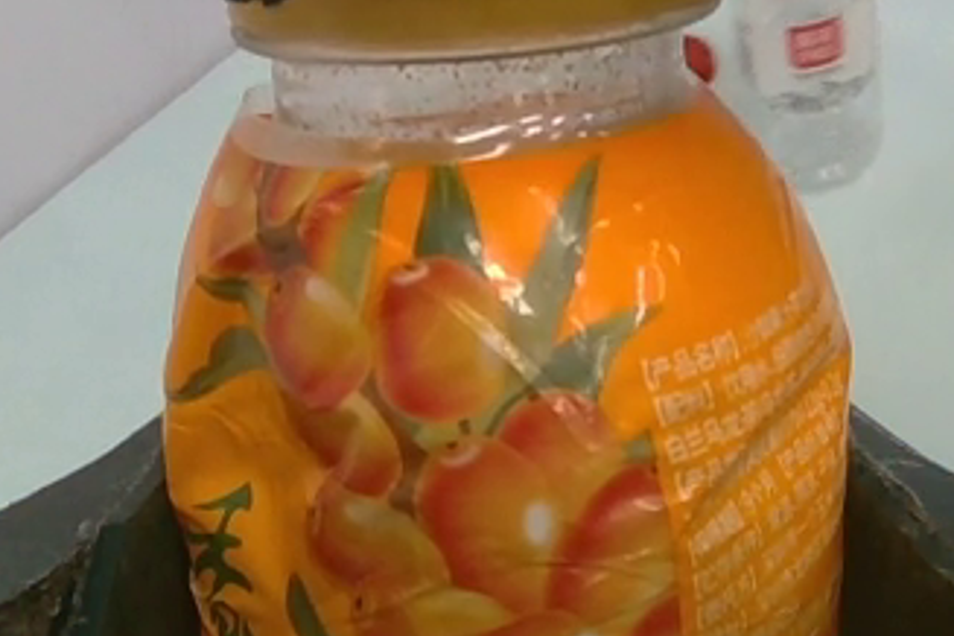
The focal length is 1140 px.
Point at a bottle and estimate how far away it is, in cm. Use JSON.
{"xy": [512, 354], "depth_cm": 8.3}
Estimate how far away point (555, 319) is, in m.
0.084
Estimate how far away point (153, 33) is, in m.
0.732
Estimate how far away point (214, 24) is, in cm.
76.2
